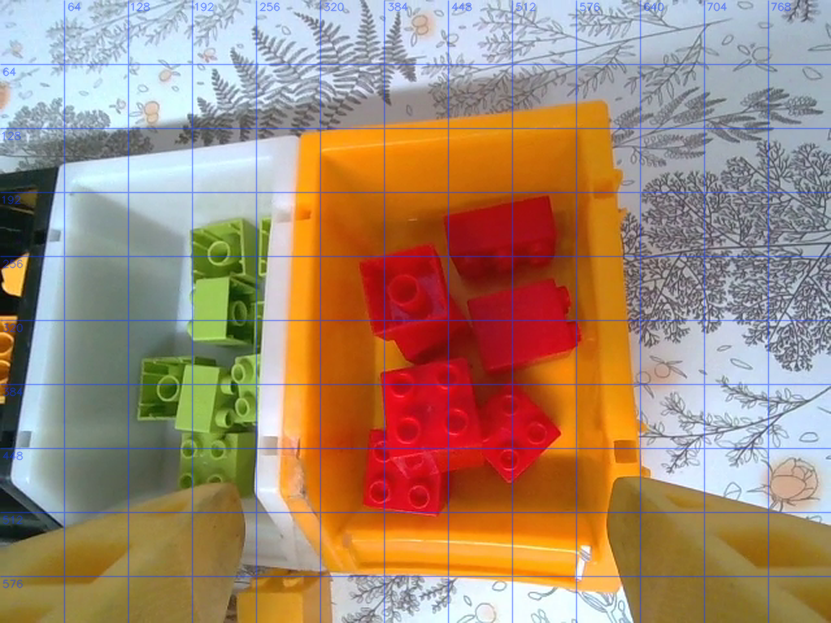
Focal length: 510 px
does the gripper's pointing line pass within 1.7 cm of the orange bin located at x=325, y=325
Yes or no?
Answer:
no
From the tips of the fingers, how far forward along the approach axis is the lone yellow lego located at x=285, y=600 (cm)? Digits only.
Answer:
7.6
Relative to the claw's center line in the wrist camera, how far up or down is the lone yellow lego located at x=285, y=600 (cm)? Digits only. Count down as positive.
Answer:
+13.4
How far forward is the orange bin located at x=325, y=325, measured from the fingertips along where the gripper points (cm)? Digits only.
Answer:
10.8
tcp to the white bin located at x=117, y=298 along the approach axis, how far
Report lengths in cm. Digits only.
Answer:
15.9
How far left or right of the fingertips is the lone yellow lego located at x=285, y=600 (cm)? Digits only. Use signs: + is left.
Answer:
+5.8
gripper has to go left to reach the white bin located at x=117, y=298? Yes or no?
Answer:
yes
